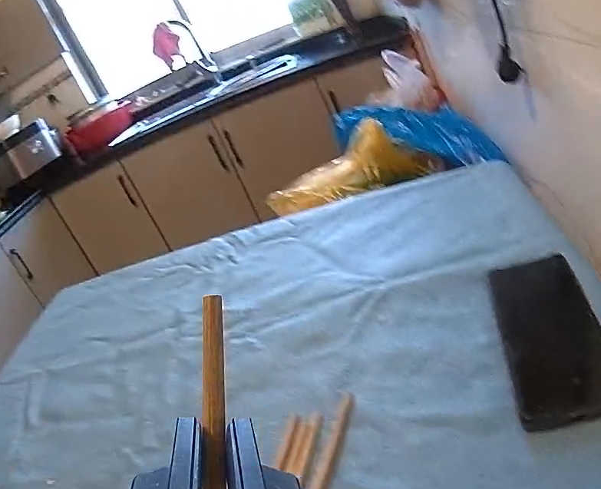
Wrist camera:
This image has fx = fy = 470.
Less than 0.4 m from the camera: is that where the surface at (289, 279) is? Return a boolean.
False

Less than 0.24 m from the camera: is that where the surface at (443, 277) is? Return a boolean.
False

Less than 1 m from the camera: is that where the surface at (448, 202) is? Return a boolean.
True

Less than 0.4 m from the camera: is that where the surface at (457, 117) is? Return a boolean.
False

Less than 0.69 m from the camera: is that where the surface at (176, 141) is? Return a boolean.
False

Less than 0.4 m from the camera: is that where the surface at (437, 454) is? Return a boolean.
True

